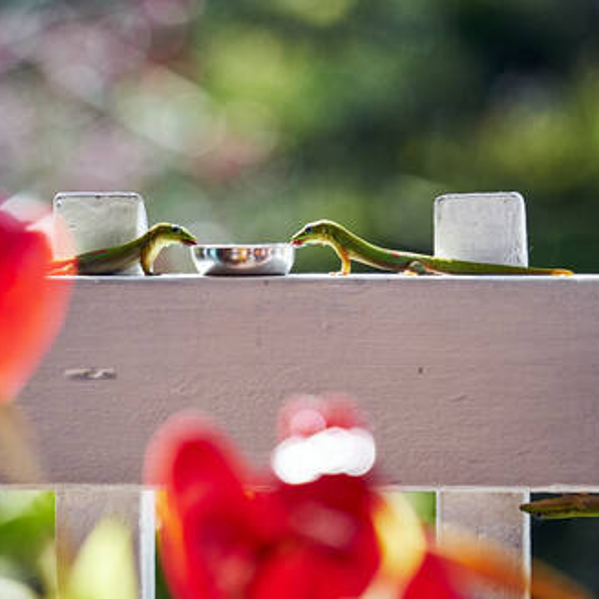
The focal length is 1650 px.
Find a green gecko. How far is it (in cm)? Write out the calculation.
Location: (400, 258)
Endpoints: (291, 240), (572, 273)
Size in pixels = √((572 - 291)² + (273 - 240)²) = 283 px
True size ≈ 13.4 cm
Depth = focal length × true size / size in pixels = 1650 × 13.4 / 283 = 78.1 cm
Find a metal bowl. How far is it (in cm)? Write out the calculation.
Location: (243, 258)
Endpoints: (194, 260), (293, 258)
Size in pixels = √((293 - 194)² + (260 - 258)²) = 99 px
True size ≈ 3.8 cm
Depth = focal length × true size / size in pixels = 1650 × 3.8 / 99 = 63.3 cm
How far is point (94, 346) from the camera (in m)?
0.640
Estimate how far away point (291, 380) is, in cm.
63.5
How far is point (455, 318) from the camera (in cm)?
63.8
